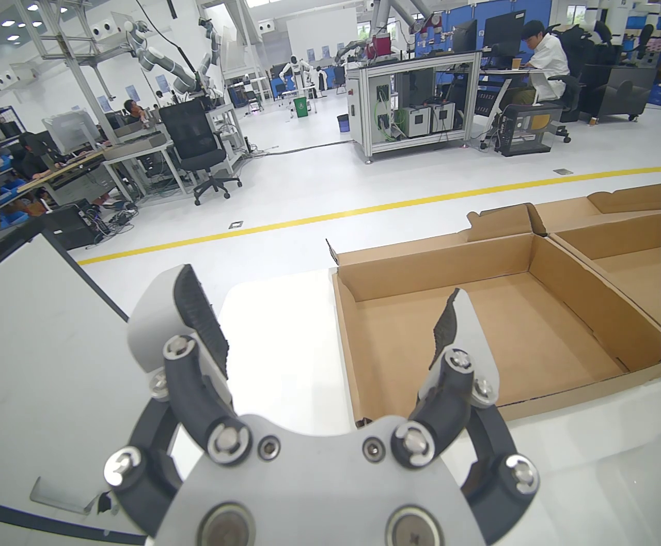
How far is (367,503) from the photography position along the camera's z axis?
1.90 inches

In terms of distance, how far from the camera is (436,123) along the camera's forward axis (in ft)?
8.95

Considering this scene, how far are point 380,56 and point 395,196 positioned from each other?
5.431 feet

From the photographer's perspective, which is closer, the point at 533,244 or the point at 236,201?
the point at 533,244

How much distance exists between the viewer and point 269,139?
450.1cm

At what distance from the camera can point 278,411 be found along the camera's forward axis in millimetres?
300

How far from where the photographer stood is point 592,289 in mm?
283

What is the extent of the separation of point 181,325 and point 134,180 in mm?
4444

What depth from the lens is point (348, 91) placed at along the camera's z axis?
290.9 centimetres

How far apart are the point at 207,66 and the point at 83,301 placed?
4720 millimetres

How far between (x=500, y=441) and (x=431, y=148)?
3564mm

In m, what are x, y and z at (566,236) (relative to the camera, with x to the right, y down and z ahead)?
(0.374, -0.062, 0.357)

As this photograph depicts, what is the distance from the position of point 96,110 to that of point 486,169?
16.524 ft

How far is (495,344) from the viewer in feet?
1.01

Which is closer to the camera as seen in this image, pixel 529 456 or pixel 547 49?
pixel 529 456

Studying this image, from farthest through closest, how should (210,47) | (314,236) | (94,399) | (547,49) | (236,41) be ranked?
(236,41)
(210,47)
(547,49)
(314,236)
(94,399)

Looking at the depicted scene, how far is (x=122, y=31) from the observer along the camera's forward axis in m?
2.80

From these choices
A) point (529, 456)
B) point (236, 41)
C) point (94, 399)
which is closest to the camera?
point (529, 456)

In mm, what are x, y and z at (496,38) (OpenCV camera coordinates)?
(1757, -2407, 2241)

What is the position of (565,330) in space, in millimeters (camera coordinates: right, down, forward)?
(314, 69, 300)

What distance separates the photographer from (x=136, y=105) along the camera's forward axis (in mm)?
3603

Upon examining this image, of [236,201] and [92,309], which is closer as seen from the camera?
[92,309]

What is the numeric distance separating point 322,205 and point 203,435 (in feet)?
7.84
